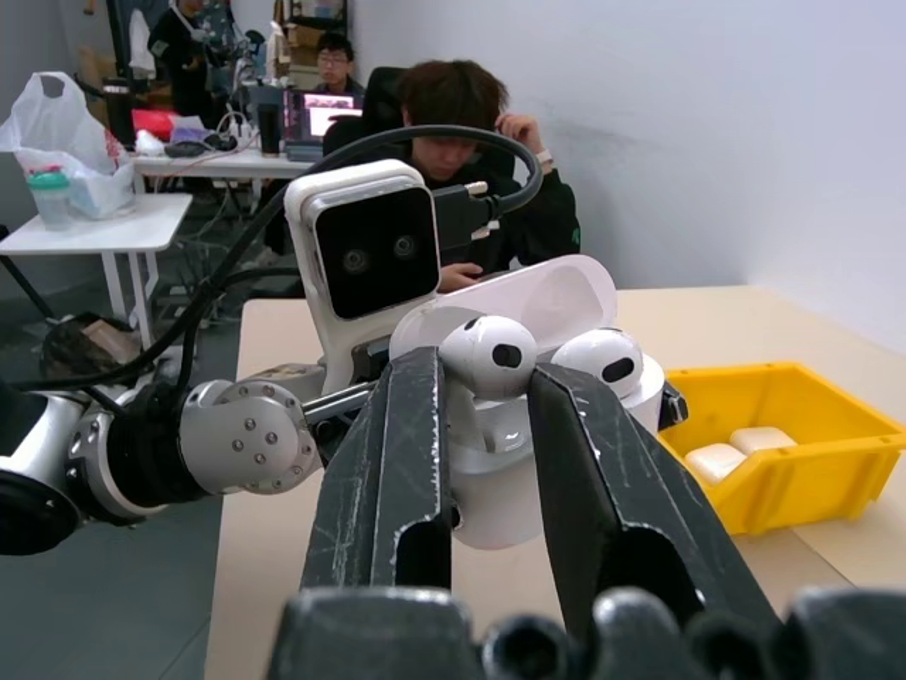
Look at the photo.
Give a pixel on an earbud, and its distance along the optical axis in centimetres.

(487, 356), 10 cm

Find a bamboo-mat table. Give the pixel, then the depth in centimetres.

I can't tell, because I don't see any bamboo-mat table.

